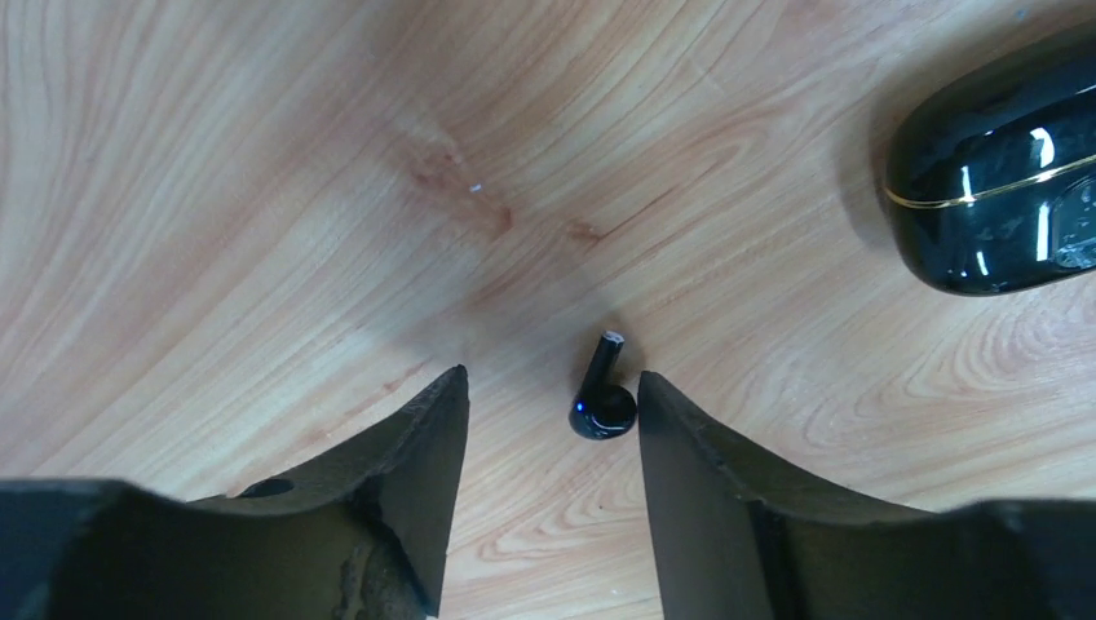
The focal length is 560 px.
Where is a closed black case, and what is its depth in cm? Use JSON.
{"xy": [995, 181], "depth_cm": 9.3}
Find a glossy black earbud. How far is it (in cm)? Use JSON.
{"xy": [602, 394], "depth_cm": 15.2}
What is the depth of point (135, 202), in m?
0.13
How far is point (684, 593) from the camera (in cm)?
9.6
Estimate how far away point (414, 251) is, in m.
0.14
